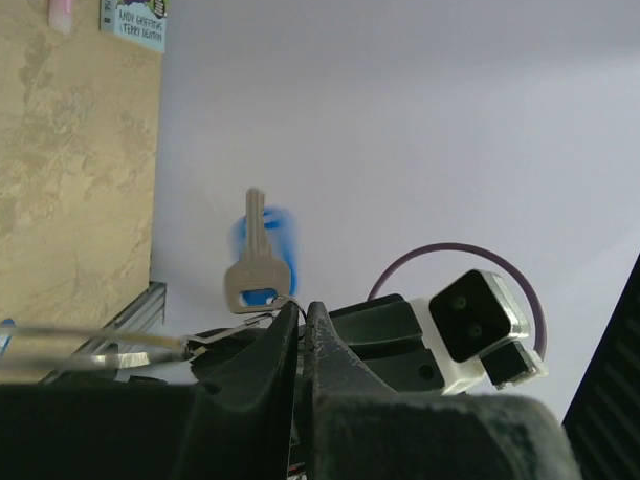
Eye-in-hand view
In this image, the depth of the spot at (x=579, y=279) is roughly 0.788 m.
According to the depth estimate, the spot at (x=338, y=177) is 0.771 m from the camera.
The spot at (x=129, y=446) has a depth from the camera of 0.030 m.
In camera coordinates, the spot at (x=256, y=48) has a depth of 0.716 m.
